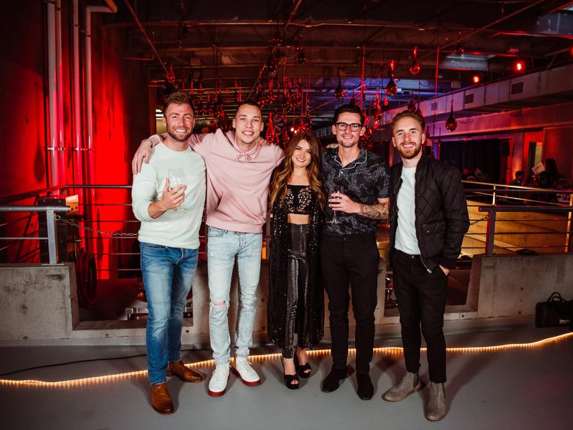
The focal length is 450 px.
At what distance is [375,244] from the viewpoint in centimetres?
278

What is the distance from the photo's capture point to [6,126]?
4.65 metres

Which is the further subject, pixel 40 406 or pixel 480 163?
pixel 480 163

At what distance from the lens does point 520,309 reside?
4.11 m

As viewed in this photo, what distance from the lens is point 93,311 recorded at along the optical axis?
484 centimetres

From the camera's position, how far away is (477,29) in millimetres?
7275

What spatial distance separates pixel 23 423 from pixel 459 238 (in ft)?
8.71

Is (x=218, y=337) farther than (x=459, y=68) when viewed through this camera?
No

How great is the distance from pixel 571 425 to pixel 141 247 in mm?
2693

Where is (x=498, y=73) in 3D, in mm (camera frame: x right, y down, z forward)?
(6652, -4447, 13812)

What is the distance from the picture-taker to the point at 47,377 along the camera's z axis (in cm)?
306

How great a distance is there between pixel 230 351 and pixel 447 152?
67.9 feet

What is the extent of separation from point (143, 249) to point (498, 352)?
281cm

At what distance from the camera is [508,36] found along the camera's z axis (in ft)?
31.5

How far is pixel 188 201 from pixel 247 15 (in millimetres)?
5585

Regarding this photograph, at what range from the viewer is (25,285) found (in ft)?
11.4

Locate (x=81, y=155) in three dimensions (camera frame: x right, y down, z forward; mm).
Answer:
(-2978, -861, 6602)

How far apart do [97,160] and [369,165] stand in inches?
247

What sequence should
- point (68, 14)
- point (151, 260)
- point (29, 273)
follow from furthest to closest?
point (68, 14), point (29, 273), point (151, 260)

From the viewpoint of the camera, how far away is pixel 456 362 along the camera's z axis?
3.33 m

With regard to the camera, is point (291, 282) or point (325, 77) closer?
point (291, 282)

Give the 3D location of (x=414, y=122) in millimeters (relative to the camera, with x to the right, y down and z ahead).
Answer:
(726, -526, 2510)

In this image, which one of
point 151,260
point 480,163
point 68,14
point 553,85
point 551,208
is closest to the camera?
point 151,260
